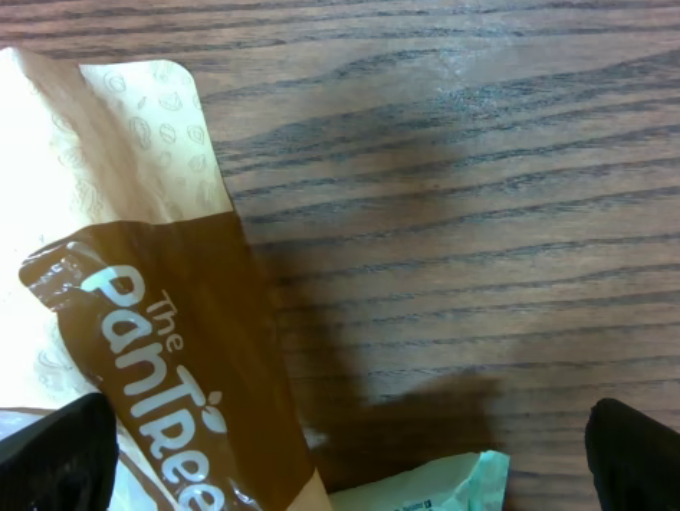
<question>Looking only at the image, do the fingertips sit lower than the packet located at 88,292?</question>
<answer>yes</answer>
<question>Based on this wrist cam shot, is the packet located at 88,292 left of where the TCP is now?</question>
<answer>yes</answer>
